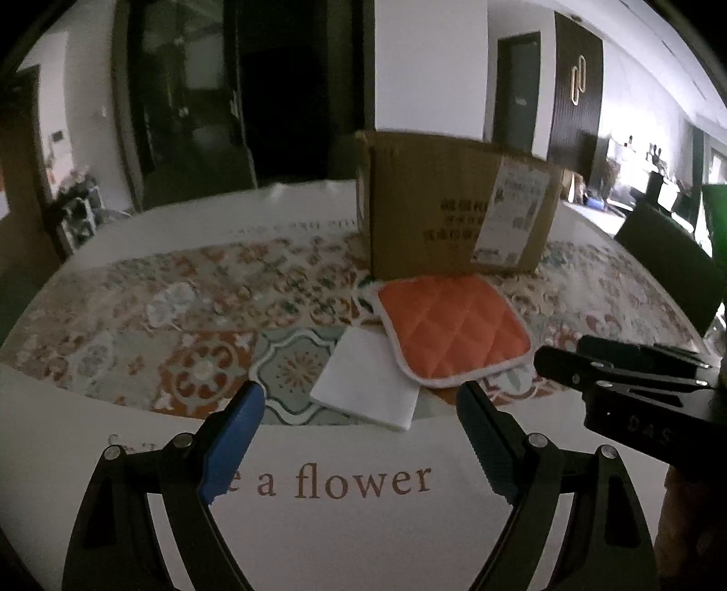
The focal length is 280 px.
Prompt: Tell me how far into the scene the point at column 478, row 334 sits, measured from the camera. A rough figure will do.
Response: ~25 cm

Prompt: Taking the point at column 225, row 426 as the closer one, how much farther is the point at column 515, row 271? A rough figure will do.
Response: ~25 cm

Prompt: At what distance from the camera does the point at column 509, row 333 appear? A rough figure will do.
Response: ~25 cm

